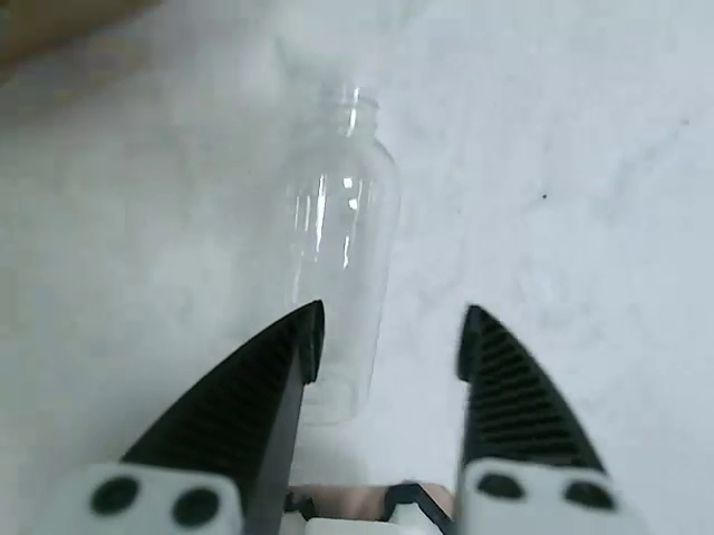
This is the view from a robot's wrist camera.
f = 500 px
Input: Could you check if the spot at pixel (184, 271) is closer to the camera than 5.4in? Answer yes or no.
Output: No.
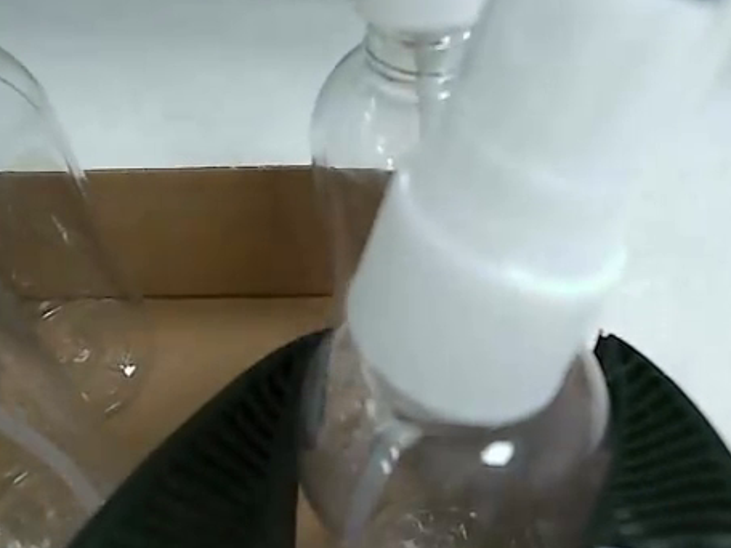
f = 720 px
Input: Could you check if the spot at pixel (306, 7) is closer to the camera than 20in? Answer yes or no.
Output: Yes.
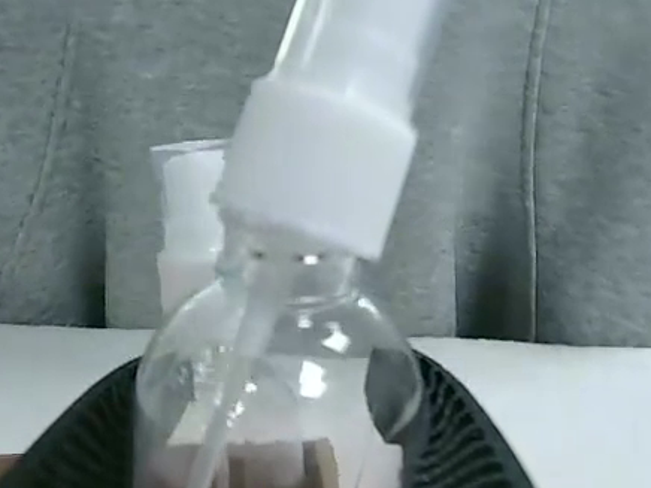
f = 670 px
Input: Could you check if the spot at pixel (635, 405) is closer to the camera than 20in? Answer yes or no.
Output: Yes.
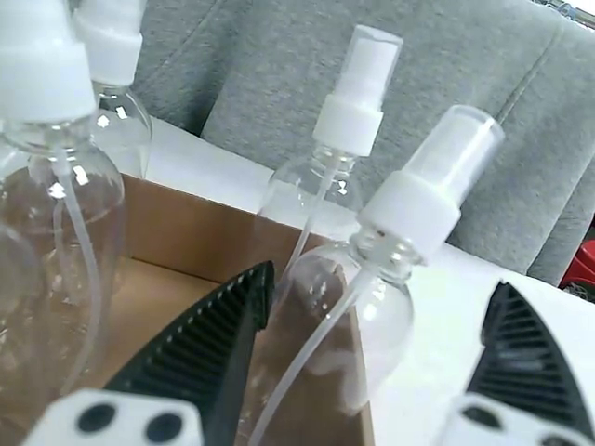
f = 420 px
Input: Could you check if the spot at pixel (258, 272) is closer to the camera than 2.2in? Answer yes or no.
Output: No.
